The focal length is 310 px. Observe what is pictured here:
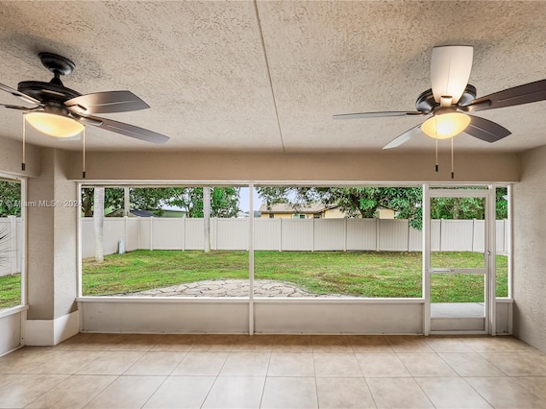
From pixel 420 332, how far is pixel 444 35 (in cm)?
395

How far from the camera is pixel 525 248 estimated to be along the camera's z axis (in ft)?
13.3

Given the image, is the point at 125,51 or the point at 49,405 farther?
the point at 49,405

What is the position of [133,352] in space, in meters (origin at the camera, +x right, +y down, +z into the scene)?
(-1.66, 1.76, 3.63)

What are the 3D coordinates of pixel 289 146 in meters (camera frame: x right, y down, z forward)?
(0.20, -0.71, 3.80)

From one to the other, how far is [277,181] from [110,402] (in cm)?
299

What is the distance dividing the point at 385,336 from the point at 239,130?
3307mm

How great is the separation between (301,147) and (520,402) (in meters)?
3.21

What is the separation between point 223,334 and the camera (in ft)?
13.9

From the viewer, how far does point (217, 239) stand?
20.6 feet

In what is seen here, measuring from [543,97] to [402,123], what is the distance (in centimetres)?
142

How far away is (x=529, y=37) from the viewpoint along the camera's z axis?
1.54 m

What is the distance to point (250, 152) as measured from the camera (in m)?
4.16

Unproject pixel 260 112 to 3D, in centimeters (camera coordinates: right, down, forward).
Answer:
(-10, -78, 262)

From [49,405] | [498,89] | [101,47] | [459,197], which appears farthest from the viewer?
[459,197]

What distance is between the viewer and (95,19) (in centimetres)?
139

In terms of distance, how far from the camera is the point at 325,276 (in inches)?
246

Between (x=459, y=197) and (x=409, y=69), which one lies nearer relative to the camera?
(x=409, y=69)

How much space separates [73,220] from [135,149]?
135 cm

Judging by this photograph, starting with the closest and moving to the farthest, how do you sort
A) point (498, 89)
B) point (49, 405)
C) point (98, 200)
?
point (498, 89), point (49, 405), point (98, 200)

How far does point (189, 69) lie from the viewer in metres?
1.86

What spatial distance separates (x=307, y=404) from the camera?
263cm

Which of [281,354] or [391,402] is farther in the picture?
[281,354]
